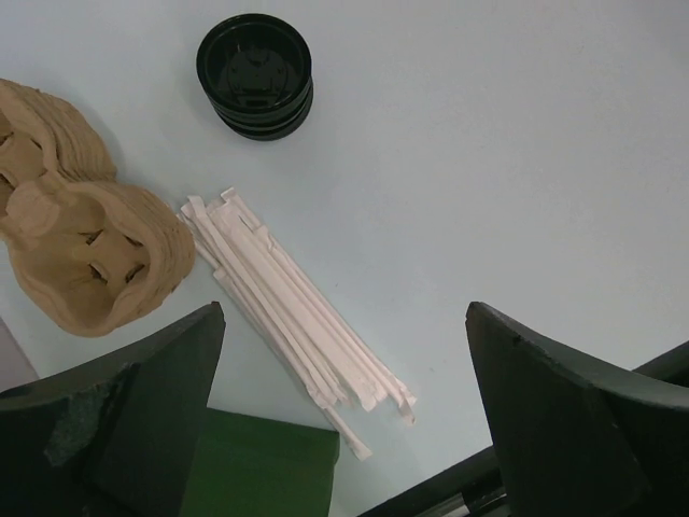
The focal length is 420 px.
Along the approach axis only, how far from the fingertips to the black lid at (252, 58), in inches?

Approx. 10.6 in.

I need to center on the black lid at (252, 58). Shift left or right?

For the black lid at (252, 58), it's left.

